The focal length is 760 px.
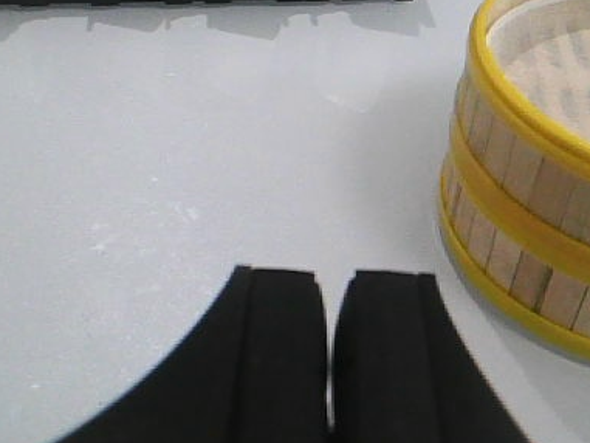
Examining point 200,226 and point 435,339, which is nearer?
point 435,339

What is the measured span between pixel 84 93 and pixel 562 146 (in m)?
0.361

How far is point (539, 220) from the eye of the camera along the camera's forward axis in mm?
364

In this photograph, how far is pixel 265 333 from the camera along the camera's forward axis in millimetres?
99

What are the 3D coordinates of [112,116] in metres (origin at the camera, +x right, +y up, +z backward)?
(-0.129, 0.074, -0.540)

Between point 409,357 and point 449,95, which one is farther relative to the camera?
point 449,95

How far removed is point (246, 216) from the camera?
1.547 feet

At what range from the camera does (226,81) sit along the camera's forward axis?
57.1 centimetres

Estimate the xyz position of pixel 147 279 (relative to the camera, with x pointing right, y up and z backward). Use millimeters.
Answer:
(-83, -32, -437)

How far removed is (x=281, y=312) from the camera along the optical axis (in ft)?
0.339

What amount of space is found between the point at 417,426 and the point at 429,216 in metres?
0.398

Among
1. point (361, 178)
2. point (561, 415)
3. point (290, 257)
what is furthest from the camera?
point (361, 178)

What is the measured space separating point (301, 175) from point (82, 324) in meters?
0.164

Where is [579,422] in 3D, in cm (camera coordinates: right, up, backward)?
(14.0, -9.8, -37.9)

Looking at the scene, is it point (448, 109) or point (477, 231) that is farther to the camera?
point (448, 109)

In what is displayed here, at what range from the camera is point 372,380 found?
9.0cm

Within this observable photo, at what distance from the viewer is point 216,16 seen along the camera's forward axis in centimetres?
63.5

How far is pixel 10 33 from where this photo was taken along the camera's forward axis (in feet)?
2.011

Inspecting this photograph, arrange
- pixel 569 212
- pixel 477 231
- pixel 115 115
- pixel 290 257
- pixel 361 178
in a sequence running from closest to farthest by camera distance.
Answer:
pixel 569 212, pixel 477 231, pixel 290 257, pixel 361 178, pixel 115 115

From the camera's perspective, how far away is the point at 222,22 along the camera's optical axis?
2.066 feet

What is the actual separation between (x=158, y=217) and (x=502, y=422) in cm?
40.2

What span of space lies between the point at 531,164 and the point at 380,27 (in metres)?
0.312

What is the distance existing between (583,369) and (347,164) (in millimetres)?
195
